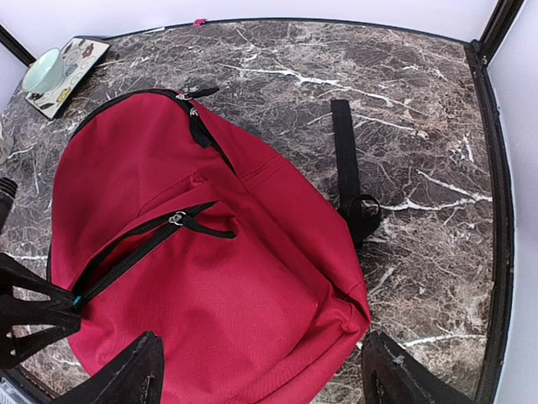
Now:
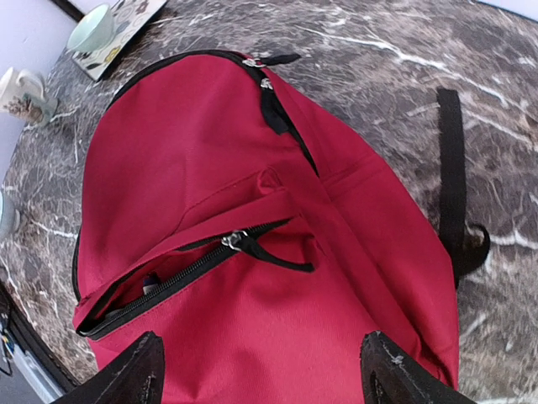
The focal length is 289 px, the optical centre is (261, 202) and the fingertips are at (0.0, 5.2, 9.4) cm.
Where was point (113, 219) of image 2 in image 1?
[82, 225]
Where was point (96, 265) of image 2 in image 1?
[70, 264]
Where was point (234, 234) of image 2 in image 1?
[176, 214]
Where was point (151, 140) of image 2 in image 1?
[109, 163]
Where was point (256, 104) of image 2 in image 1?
[187, 128]
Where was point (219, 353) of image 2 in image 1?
[176, 308]
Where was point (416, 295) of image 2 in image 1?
[323, 253]
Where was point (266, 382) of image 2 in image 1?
[214, 325]
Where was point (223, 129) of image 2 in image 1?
[163, 147]
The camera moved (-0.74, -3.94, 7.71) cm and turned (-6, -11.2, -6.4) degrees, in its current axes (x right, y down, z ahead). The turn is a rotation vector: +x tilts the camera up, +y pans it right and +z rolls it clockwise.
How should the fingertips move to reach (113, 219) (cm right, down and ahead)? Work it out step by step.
In image 1: (82, 225)
Lens distortion: too large to triangulate
Depth by eye ≈ 25.0 cm
Right of the camera ≈ -14.1 cm
Down from the camera ≈ 1.6 cm
Offset = (right, down, depth) - fingertips = (-14.1, 1.6, 25.0) - (0.0, 5.2, 9.4) = (-14.1, -3.6, 15.6) cm
If I closed now, would that point be between the fingertips? no
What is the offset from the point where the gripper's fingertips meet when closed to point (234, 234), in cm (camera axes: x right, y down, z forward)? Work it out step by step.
In image 1: (176, 214)
Lens distortion: small
With the camera's turn undone = (176, 214) rotated by (6, 11.2, 6.4) degrees = (235, 178)
Parallax in y = 178 - 234 = -56 px
Pixels from centre = 178 - 202 = -24 px
Depth = (focal length · move down - pixels from centre · move ahead) / parallax = (289 · (-3.94) - (-24) · 7.71) / (-56) = (-1138.66 - (-185.04)) / (-56) = -953.62 / (-56) = 17.0 cm
Right of the camera = (x - centre x) · depth / focal length = (234 - 261) · 17.0 / 289 = -1.6 cm
Down from the camera = (y - centre y) · depth / focal length = (234 - 202) · 17.0 / 289 = 1.9 cm
Offset = (right, down, depth) - fingertips = (-1.6, 1.9, 17.0) - (0.0, 5.2, 9.4) = (-1.6, -3.3, 7.6) cm
If I closed now, would that point be between the fingertips? no
